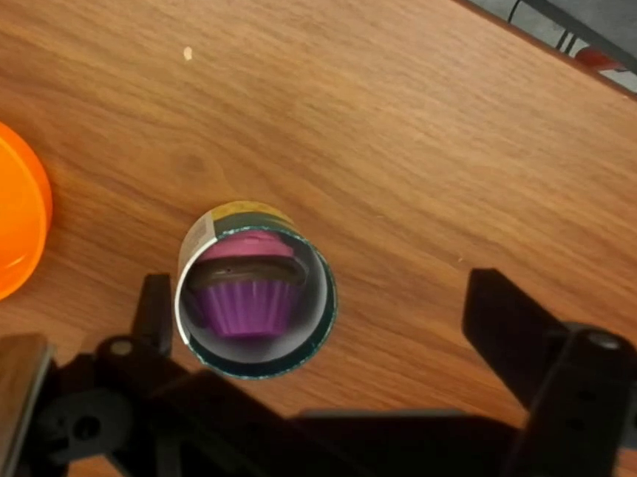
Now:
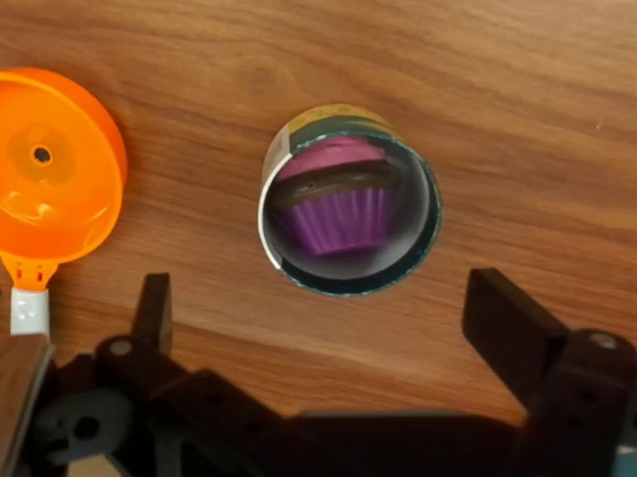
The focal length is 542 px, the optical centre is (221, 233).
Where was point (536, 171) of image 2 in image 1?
[410, 288]
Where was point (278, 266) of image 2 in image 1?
[186, 341]
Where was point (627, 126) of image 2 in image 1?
[480, 263]
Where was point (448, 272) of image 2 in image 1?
[329, 369]
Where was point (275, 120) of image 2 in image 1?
[199, 205]
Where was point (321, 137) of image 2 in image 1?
[245, 228]
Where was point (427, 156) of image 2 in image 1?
[328, 261]
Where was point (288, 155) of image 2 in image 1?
[213, 239]
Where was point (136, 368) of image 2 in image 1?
on the gripper
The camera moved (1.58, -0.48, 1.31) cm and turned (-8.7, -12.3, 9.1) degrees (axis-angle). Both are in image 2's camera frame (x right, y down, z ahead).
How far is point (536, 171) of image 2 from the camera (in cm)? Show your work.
Match in image 1: (410, 288)
Lens distortion: small
Without the rotation = (410, 288) rotated by (8.7, 12.3, -9.1) degrees = (554, 163)
Parallax in x = 554 − 536 = 18 px
Pixels from centre = 554 − 221 = 333 px
Depth = (focal length × move right − pixels from centre × move ahead) / parallax = (542 × 1.58 − 333 × 1.31) / 18 = (856.36 − 436.23) / 18 = 420.13 / 18 = 23.3 cm
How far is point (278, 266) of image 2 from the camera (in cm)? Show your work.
Match in image 1: (186, 341)
Lens distortion: small
Without the rotation = (186, 341) rotated by (8.7, 12.3, -9.1) degrees = (313, 253)
Parallax in x = 313 − 278 = 35 px
Pixels from centre = 313 − 221 = 92 px
Depth = (focal length × move right − pixels from centre × move ahead) / parallax = (542 × 1.58 − 92 × 1.31) / 35 = (856.36 − 120.52) / 35 = 735.84 / 35 = 21.0 cm
